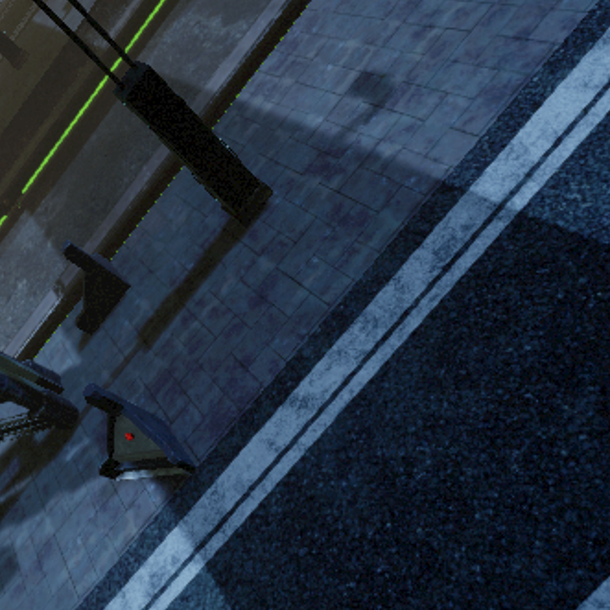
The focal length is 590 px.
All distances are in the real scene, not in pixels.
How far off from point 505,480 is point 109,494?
5196mm

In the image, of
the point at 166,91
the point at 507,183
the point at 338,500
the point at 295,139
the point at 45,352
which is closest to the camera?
the point at 338,500

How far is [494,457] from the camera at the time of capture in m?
5.33

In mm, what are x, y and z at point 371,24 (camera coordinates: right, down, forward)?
(881, -4012, 9661)

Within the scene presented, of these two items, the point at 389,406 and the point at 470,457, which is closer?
the point at 470,457

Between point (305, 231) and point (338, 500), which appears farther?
point (305, 231)

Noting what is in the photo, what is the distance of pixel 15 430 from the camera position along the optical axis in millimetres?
8348

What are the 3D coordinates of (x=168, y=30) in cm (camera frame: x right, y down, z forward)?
(-379, -721, 1685)

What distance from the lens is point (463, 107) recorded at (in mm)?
7756

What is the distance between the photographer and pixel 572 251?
6.02 metres

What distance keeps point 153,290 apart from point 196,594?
4960 millimetres

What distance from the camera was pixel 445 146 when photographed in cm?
759

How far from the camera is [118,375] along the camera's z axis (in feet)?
29.1

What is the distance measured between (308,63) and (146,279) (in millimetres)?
4246

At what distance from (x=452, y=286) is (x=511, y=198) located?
3.59 feet

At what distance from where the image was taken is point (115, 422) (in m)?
7.28

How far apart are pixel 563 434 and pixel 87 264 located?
7.19m

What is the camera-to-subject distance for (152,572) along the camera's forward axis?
21.6 feet

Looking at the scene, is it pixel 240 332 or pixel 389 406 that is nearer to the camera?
pixel 389 406

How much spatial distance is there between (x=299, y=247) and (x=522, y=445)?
3.95 meters

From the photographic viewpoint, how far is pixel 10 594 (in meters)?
7.71

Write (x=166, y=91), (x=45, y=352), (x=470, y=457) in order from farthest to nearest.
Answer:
1. (x=45, y=352)
2. (x=166, y=91)
3. (x=470, y=457)

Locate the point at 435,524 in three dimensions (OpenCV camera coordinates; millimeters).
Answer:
(1163, 1998, 5263)
